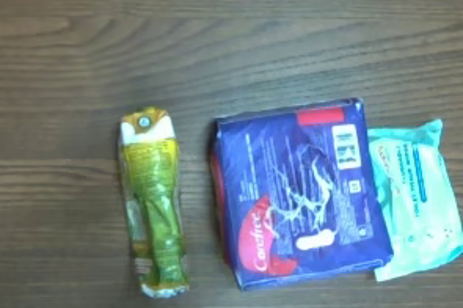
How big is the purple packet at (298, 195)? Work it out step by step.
True span ≈ 12.5 cm
Edge pixels: (285, 109), (312, 277)
Span in the image = √((312 − 285)² + (277 − 109)²) = 170 px
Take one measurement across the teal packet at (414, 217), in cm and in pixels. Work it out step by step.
True span ≈ 11.4 cm
Edge pixels: (402, 129), (422, 269)
Span in the image = √((422 − 402)² + (269 − 129)²) = 141 px
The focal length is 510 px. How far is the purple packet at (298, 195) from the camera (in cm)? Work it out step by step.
Distance from the camera = focal length × true span / span in the image = 510 × 12.5 / 170 = 37.5 cm
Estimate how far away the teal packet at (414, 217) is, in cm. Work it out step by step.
Distance from the camera = focal length × true span / span in the image = 510 × 11.4 / 141 = 41.2 cm
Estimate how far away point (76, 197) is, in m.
0.42
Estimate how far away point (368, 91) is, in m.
0.46
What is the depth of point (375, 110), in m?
0.46
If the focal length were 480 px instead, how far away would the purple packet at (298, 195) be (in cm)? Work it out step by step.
Distance from the camera = focal length × true span / span in the image = 480 × 12.5 / 170 = 35.3 cm
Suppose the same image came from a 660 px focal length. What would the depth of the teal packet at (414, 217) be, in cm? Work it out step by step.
Distance from the camera = focal length × true span / span in the image = 660 × 11.4 / 141 = 53.4 cm
